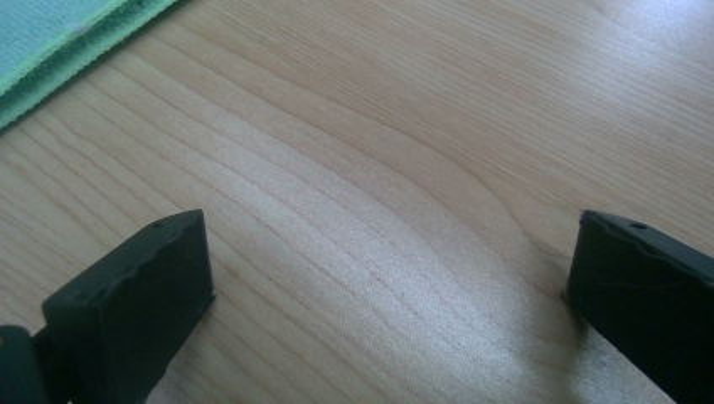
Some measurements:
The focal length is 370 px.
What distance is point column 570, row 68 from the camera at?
13.1 cm.

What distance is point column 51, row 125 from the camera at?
12.0 cm.

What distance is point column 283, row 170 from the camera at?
11.3 cm.

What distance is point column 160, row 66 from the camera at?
13.2 cm.

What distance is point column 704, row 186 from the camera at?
11.0 cm.

